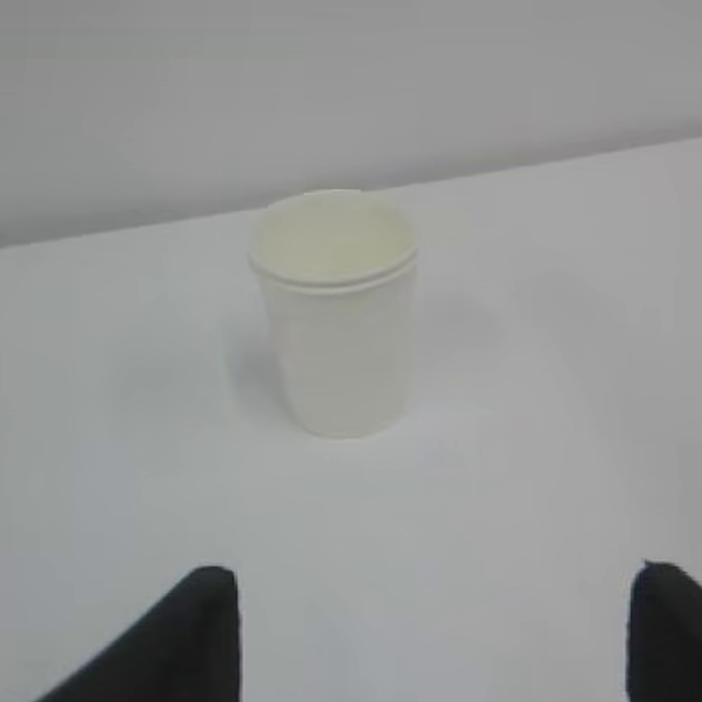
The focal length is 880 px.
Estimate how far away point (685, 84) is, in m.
0.623
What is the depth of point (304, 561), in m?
0.318
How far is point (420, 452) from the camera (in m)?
0.364
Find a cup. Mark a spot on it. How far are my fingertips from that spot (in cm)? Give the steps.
Where the fingertips would meet: pixel (434, 631), depth ≈ 12.0 cm
Cup: pixel (334, 313), depth ≈ 32.6 cm
Ahead = object depth - fingertip depth = 32.6 - 12.0 = 20.6 cm
Right of the fingertips ≈ -3.3 cm
Down from the fingertips ≈ -6.4 cm
Distance = sqrt(ahead^2 + right^2 + down^2) = sqrt(20.6^2 + (-3.3)^2 + (-6.4)^2) = 21.8 cm
